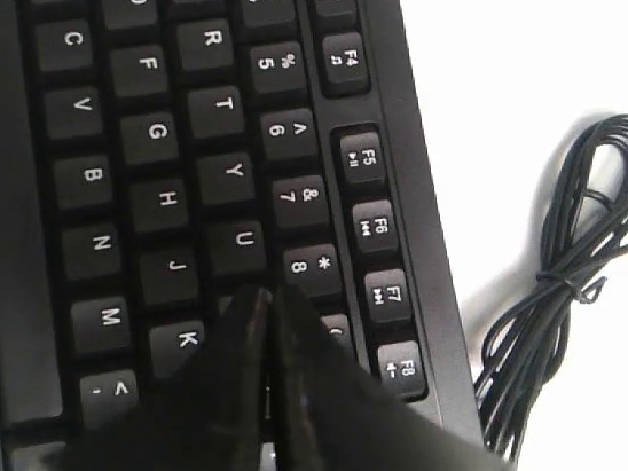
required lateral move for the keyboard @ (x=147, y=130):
Left.
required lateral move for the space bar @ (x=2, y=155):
Left.
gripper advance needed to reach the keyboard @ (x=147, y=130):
4.9 cm.
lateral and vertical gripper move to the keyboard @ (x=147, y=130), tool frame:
3.2 cm left, then 3.7 cm up.
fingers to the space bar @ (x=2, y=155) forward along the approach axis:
4.5 cm.
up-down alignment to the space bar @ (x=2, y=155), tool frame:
3.1 cm up.
